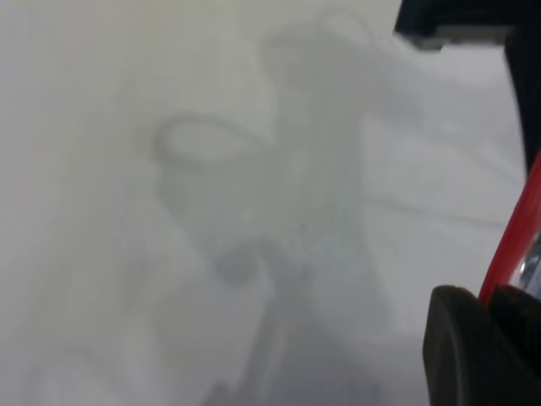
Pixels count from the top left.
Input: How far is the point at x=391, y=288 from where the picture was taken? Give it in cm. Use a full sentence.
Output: The z-distance from the camera to the point at x=391, y=288 is 29.5 centimeters.
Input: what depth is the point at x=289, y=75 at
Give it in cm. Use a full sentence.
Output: In camera coordinates, the point at x=289, y=75 has a depth of 34.2 centimeters.
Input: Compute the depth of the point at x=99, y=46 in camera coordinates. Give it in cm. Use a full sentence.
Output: Relative to the camera, the point at x=99, y=46 sits at a depth of 30.8 centimeters.
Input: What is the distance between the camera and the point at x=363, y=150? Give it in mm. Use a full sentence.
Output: From the viewpoint of this photo, the point at x=363, y=150 is 333 millimeters away.
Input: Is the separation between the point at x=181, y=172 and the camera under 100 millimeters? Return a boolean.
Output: false
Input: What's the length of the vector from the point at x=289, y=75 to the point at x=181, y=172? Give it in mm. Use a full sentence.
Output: The direct distance between the point at x=289, y=75 and the point at x=181, y=172 works out to 108 millimeters.
